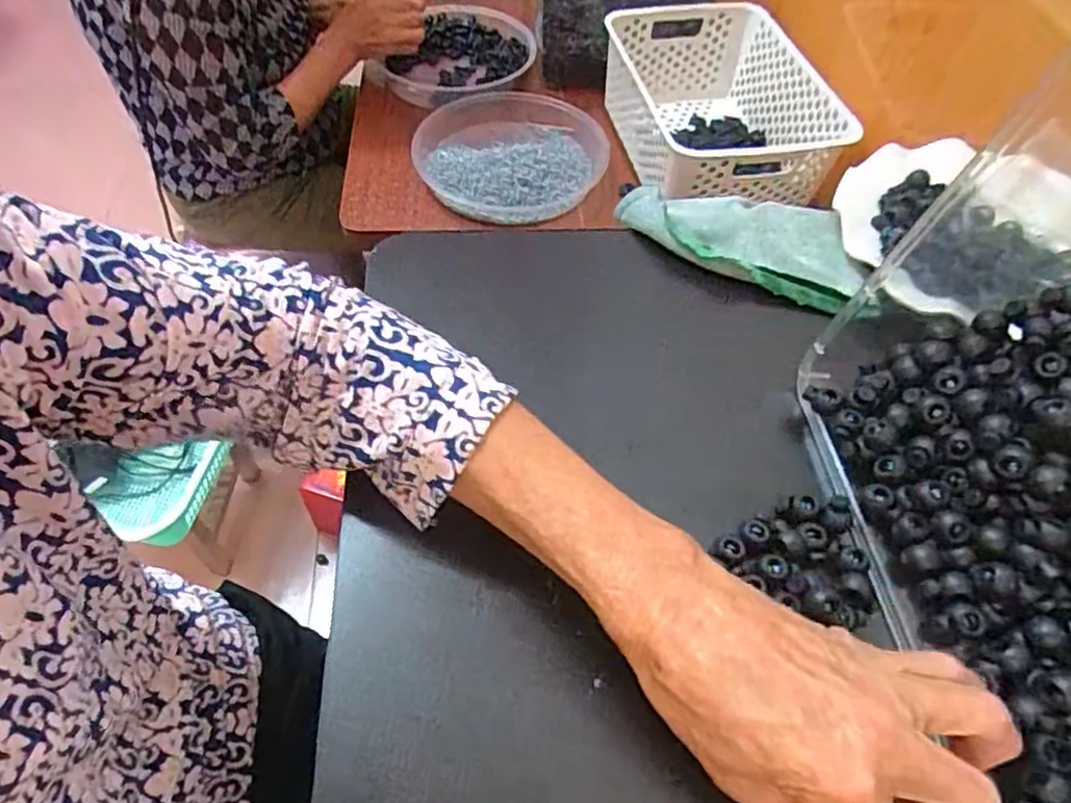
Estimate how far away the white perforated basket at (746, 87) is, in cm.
84.3
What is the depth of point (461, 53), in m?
0.998
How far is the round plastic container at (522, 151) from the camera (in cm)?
87.3
